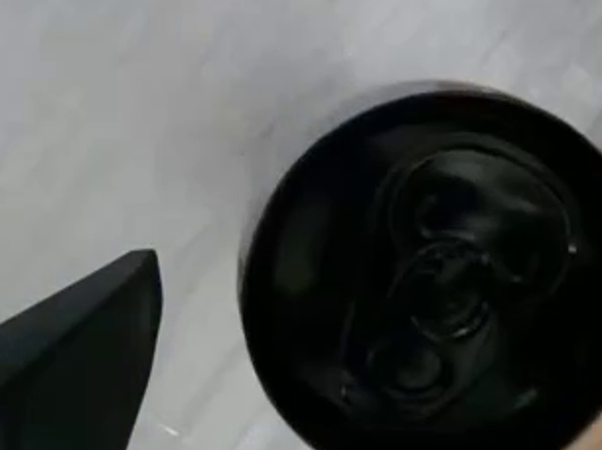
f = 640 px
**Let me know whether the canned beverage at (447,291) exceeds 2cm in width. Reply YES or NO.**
YES

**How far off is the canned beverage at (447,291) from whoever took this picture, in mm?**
84

